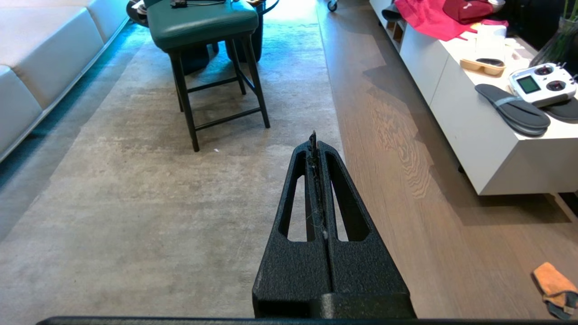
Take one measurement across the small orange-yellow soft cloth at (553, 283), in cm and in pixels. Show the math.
True size: about 9.9 cm
Endpoints: (542, 295), (563, 275)
Size in pixels = sqrt((563 - 542)^2 + (295 - 275)^2) = 29 px
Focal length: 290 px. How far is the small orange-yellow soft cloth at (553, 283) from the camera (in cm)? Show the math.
Depth = focal length * true size / size in pixels = 290 * 9.9 / 29 = 99.0 cm
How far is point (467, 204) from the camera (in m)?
1.220
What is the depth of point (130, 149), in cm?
151.4
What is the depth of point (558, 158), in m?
0.996
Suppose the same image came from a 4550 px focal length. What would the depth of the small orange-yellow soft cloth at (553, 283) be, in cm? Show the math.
Depth = focal length * true size / size in pixels = 4550 * 9.9 / 29 = 1553.3 cm
